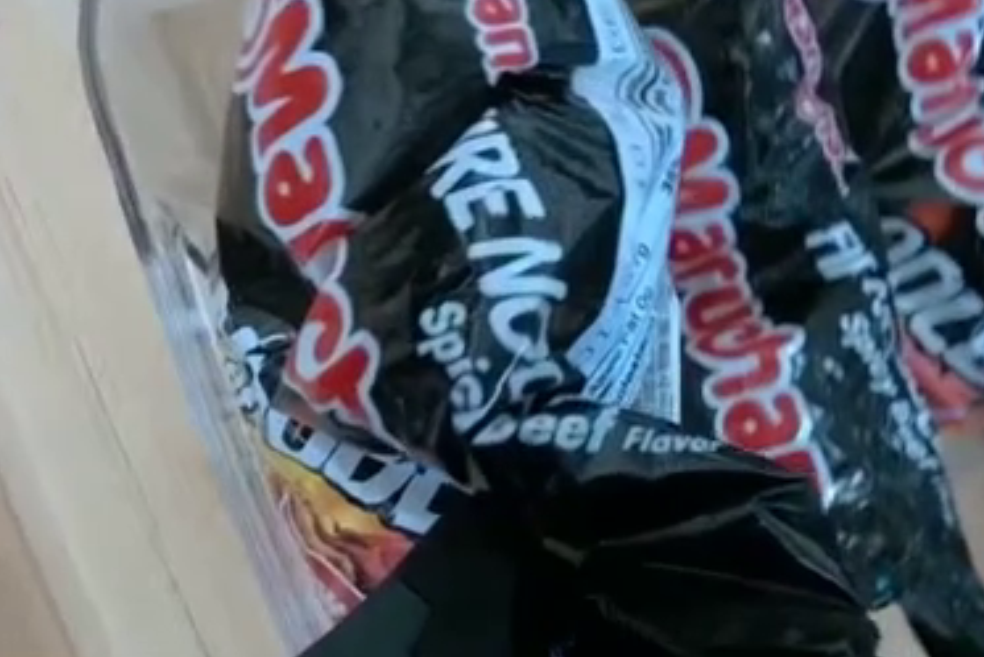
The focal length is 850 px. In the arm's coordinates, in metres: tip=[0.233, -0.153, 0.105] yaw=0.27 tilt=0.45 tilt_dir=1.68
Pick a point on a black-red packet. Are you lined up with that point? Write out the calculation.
Black-red packet: at (502, 278)
Going straight down, the gripper lands at: (554, 505)
Offset right in the picture ~ -0.009 m
Offset up in the picture ~ 0.025 m
Picture right, in the arm's axes = (cos(yaw), sin(yaw)) = (cos(0.27), sin(0.27)) = (0.964, 0.267)
Picture up, in the arm's axes = (-sin(yaw), cos(yaw)) = (-0.267, 0.964)
Move = offset right * picture right + offset up * picture up = -0.009 * (0.964, 0.267) + 0.025 * (-0.267, 0.964) = (-0.015, 0.022) m
New position = tip + move = (0.233, -0.153) + (-0.015, 0.022) = (0.218, -0.131) m
Length of the move = sqrt((-0.015)**2 + 0.022**2) = 0.027 m
Lined up (within 0.02 m)? 0.027 >= 0.02, so no
